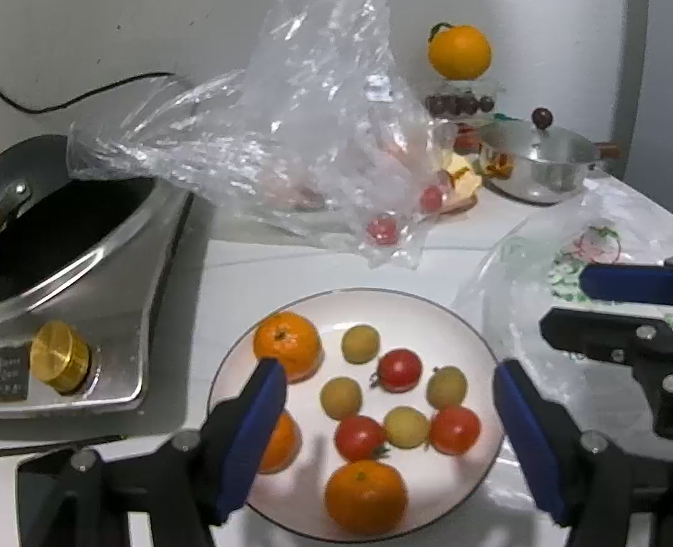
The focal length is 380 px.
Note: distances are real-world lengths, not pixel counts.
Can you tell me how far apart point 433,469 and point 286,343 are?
11.5cm

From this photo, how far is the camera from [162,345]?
301 mm

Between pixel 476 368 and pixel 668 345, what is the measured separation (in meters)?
0.146

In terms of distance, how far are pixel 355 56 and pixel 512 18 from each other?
484mm

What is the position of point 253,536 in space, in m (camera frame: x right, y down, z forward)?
(-0.052, 0.147, 0.174)

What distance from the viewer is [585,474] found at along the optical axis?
2.38 inches

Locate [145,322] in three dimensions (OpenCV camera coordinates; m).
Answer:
(-0.120, 0.030, 0.214)

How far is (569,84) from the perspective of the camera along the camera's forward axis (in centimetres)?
65.1

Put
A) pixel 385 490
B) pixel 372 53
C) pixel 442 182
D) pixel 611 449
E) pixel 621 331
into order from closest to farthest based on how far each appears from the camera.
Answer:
pixel 611 449 < pixel 621 331 < pixel 385 490 < pixel 372 53 < pixel 442 182

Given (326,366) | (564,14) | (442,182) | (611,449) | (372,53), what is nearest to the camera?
(611,449)

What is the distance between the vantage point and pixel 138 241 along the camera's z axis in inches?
11.04

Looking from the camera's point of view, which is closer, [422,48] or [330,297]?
[330,297]

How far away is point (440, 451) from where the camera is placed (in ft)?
0.621

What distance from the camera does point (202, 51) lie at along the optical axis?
0.488 m

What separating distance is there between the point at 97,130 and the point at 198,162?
0.126 metres

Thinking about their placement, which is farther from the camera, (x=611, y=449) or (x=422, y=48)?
(x=422, y=48)

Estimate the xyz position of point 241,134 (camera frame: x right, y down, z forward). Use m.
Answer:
(-0.106, -0.149, 0.386)

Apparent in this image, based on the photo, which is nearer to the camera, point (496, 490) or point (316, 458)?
point (496, 490)

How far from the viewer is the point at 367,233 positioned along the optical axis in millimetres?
361

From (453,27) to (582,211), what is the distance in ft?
1.204

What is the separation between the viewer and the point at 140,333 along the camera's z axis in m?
0.206

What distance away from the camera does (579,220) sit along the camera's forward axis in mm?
286

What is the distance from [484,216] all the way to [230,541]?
1.292 feet
